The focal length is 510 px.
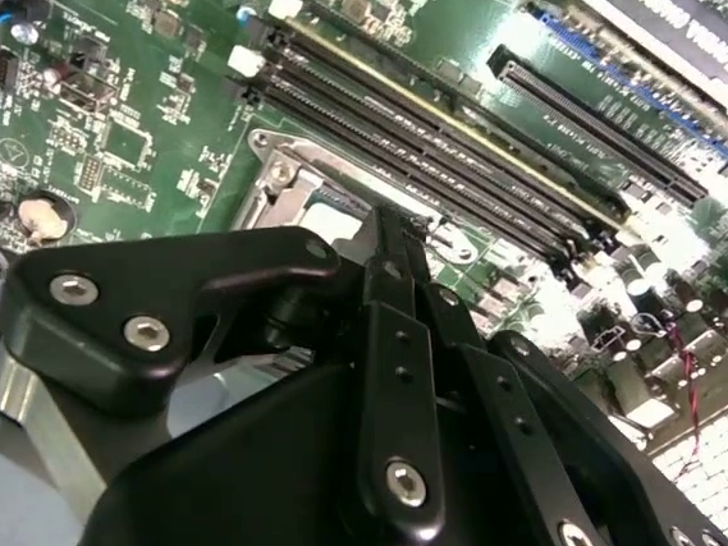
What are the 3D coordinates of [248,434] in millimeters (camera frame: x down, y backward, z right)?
(22, -68, -16)

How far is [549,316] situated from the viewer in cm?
22.1

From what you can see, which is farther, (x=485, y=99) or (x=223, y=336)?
(x=485, y=99)

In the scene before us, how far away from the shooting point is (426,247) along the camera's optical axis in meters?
0.21

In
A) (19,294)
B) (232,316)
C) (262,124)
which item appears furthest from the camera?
(262,124)

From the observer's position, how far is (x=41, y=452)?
70 millimetres

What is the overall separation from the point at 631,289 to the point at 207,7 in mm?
191

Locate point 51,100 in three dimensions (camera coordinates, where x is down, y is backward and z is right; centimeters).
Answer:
(-6.5, -18.4, -11.7)

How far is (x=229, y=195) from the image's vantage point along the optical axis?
20.3 centimetres

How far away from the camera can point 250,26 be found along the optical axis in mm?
149

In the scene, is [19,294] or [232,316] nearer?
[19,294]

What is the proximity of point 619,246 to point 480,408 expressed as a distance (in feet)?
0.41

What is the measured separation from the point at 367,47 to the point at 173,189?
0.319ft

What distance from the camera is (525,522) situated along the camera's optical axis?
0.07 m

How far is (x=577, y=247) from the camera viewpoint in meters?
0.20

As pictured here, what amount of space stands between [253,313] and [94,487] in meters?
0.05

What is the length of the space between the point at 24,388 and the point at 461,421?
6.8cm

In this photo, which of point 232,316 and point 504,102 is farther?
point 504,102

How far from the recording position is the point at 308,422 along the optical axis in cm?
7.5

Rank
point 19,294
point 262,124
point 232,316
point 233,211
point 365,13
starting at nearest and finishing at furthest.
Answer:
1. point 19,294
2. point 232,316
3. point 365,13
4. point 262,124
5. point 233,211

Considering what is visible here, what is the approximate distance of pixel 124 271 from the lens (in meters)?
0.08

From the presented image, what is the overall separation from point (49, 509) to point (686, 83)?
1.312 feet

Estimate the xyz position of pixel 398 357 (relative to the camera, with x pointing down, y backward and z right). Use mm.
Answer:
(14, -87, 6)
